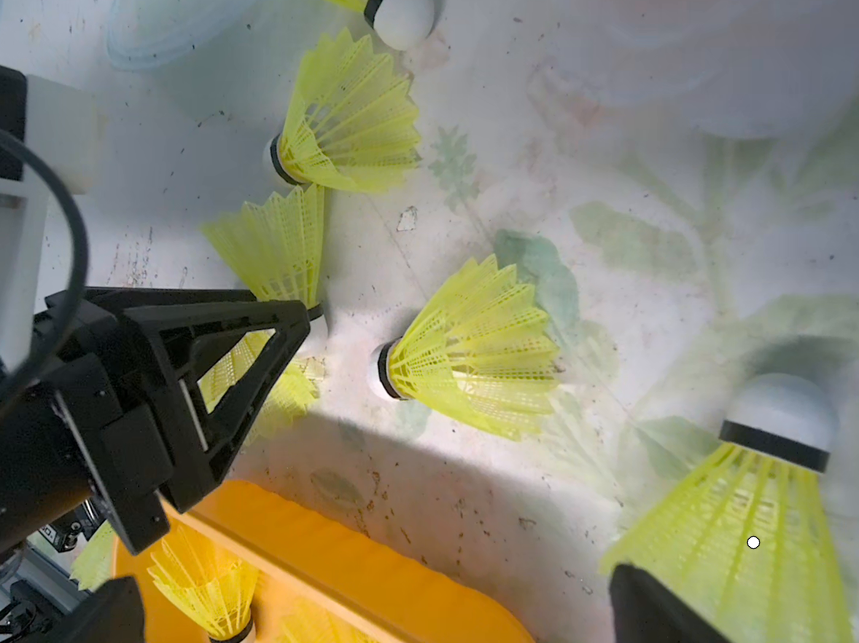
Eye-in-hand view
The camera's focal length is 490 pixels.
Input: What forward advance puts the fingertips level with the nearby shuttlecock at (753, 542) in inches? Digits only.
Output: 1.4
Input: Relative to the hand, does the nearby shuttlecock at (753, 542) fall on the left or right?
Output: right
